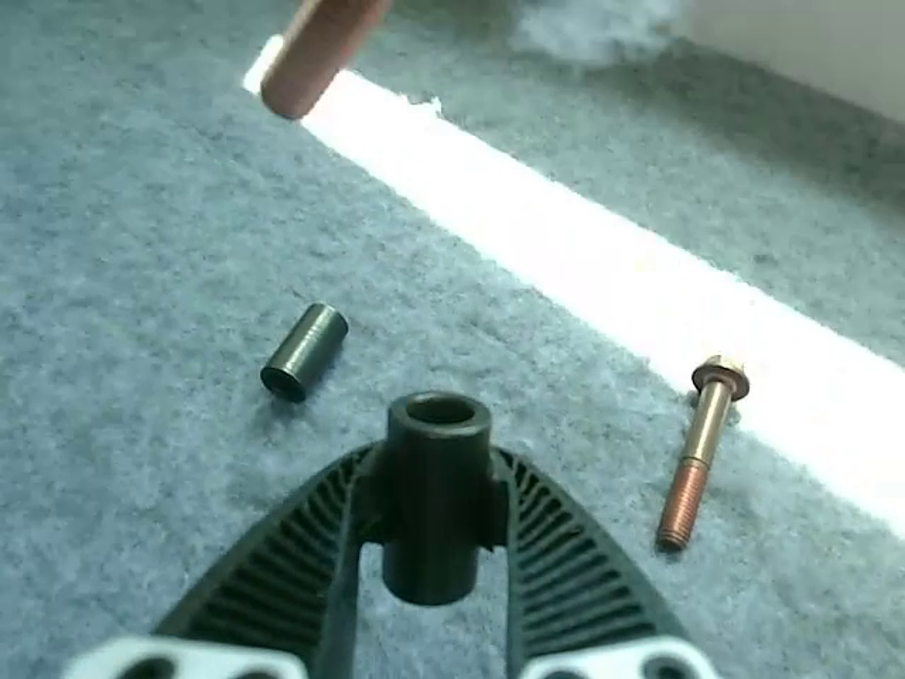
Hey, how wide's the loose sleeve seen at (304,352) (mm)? My estimate is 17 millimeters.
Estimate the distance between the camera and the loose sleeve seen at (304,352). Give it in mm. The loose sleeve seen at (304,352) sits about 223 millimeters away.
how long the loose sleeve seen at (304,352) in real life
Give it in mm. Somewhere around 37 millimeters.
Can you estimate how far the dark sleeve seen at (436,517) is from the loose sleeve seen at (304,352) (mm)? Somewhere around 125 millimeters.
